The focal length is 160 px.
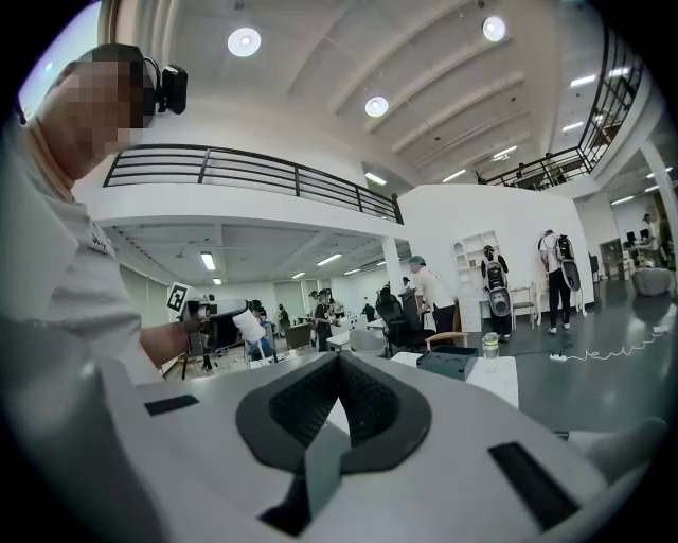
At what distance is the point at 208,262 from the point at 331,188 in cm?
297.7

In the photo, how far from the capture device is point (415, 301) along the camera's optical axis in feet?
8.838

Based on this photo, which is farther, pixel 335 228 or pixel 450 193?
pixel 450 193

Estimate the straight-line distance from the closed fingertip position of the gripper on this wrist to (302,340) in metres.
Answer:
5.113

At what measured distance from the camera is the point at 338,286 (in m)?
6.631

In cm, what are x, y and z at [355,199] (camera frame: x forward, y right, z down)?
(351.8, 35.0, -169.5)

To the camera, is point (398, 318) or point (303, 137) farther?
point (303, 137)

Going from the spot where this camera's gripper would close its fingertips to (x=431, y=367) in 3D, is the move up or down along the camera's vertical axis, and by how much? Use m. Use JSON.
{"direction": "down", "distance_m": 0.397}

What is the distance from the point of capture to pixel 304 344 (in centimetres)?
467.6

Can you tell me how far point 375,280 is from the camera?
6.821 m

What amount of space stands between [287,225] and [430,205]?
11.144 feet

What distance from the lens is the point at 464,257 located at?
2906 millimetres

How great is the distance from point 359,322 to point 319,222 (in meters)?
4.199

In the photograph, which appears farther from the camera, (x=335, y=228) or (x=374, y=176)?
(x=374, y=176)

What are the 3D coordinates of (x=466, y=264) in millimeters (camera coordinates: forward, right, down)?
(2881, 2672, -178)

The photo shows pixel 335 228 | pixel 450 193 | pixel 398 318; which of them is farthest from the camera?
pixel 450 193

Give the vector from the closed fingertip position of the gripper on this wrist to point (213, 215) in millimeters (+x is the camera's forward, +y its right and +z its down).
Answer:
(1525, -1573, -766)

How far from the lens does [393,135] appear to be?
14.829 feet

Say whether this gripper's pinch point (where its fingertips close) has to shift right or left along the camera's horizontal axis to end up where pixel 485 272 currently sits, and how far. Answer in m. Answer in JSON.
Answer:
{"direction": "right", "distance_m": 2.352}

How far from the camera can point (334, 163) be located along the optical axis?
133.41 inches

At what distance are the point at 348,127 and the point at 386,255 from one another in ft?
13.287

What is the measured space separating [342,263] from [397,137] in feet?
17.079

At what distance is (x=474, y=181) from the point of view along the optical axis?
5.303 metres

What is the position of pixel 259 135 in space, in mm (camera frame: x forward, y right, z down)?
(2360, -1588, -2693)

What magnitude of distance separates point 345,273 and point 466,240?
4539mm

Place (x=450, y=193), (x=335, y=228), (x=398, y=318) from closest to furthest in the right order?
(x=398, y=318) → (x=335, y=228) → (x=450, y=193)

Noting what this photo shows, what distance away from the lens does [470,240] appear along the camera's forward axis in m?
2.798
